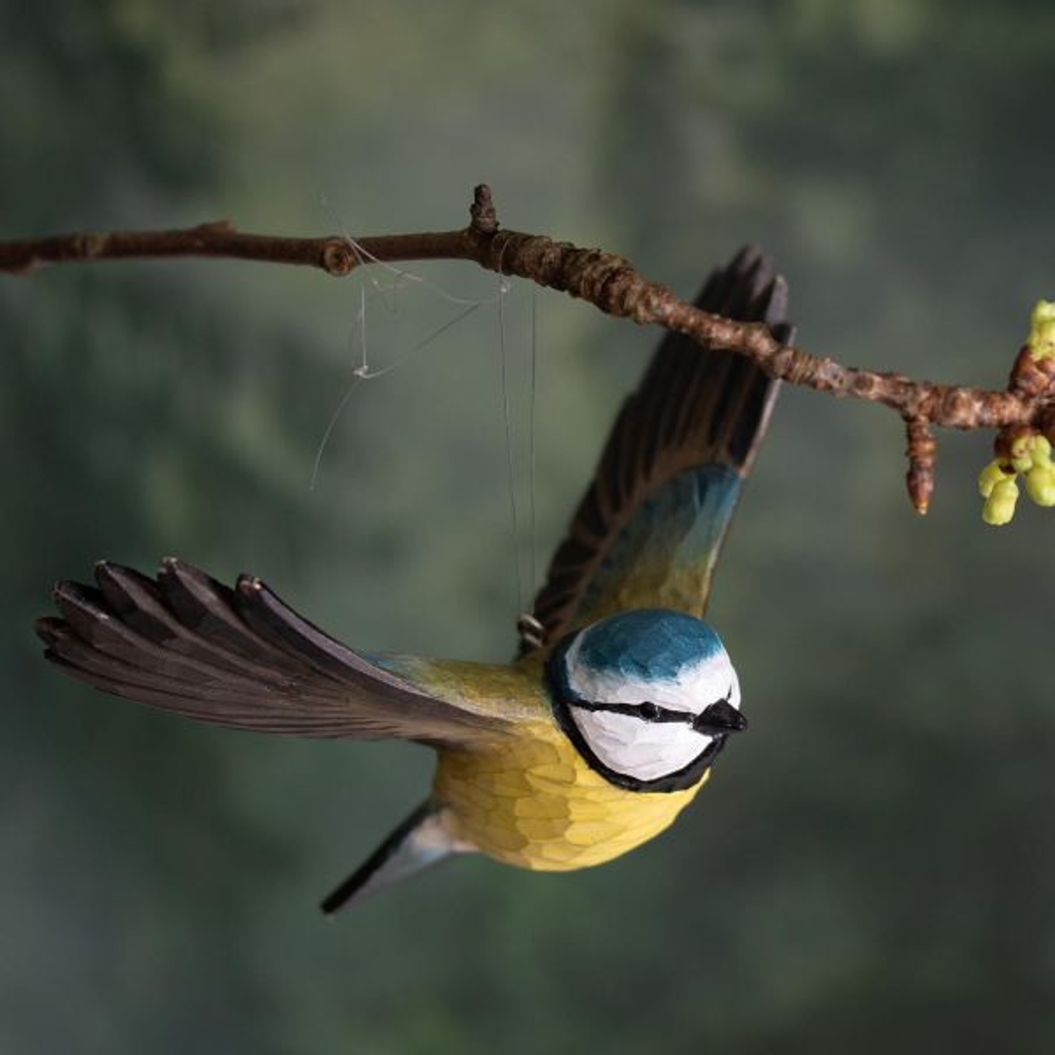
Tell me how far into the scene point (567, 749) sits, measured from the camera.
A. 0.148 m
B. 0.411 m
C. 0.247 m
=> B. 0.411 m
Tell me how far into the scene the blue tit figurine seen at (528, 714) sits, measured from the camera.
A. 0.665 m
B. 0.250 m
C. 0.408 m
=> C. 0.408 m
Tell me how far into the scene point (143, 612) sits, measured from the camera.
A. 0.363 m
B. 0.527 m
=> A. 0.363 m
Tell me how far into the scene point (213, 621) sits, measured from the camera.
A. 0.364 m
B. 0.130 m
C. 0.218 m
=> A. 0.364 m
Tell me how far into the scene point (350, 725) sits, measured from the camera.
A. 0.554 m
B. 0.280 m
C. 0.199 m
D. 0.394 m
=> D. 0.394 m
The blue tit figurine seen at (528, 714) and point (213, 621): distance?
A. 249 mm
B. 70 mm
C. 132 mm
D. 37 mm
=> B. 70 mm
